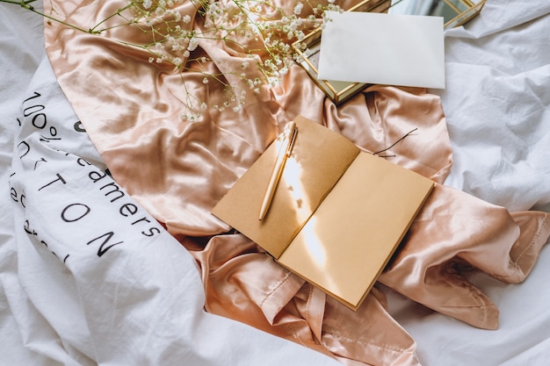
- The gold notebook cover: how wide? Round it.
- 0.24 m
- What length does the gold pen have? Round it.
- 0.14 m
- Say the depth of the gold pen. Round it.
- 0.77 m
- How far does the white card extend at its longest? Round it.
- 0.18 m
